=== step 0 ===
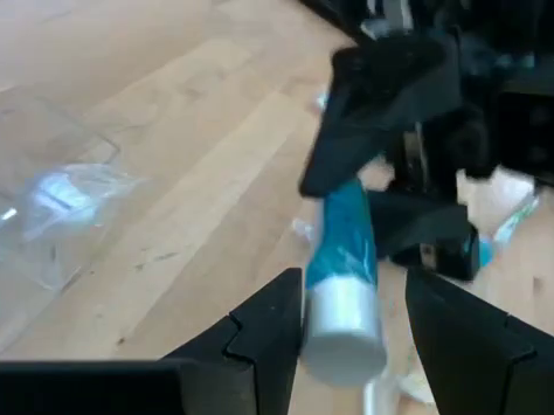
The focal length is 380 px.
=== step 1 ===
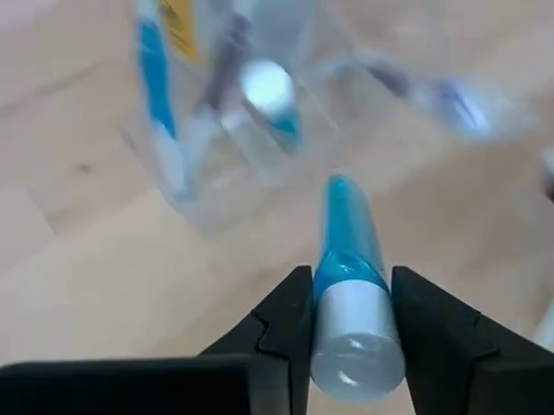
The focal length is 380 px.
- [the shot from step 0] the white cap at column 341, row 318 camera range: 9.5 centimeters
